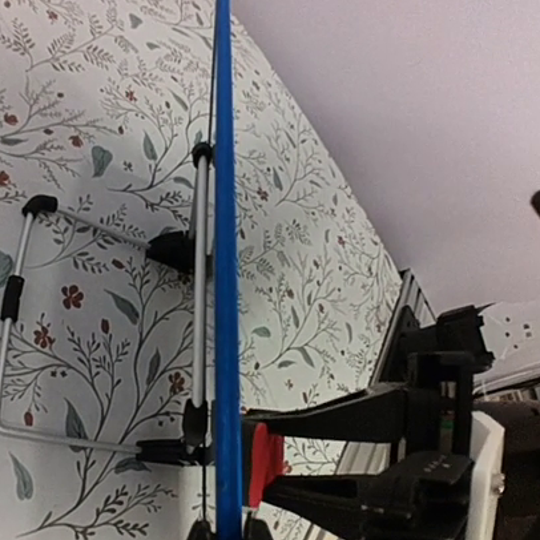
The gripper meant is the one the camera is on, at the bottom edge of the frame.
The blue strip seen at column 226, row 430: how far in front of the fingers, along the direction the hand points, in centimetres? About 1.2 cm.
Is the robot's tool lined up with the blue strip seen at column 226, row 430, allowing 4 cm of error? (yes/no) Yes.
